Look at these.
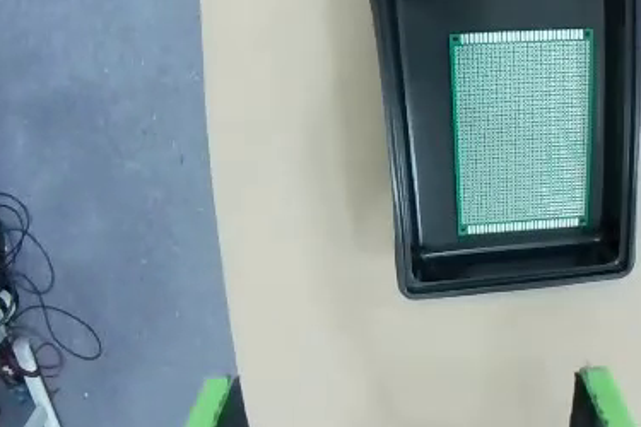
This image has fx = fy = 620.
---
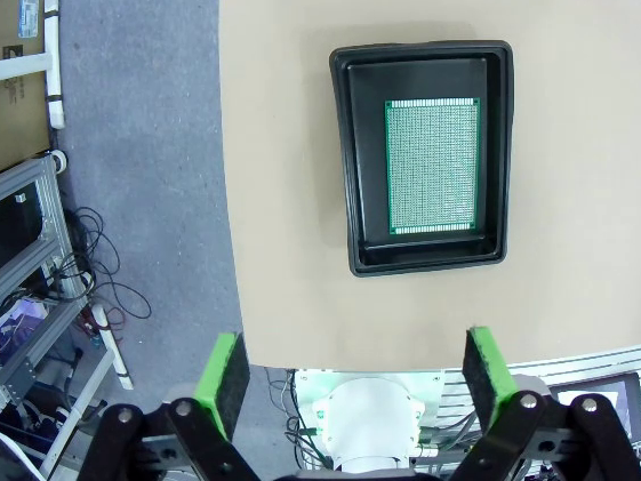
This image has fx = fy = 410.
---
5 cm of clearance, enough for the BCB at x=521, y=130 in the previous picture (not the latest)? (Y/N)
N.
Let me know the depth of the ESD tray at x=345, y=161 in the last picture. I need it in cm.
Approx. 31.2 cm.
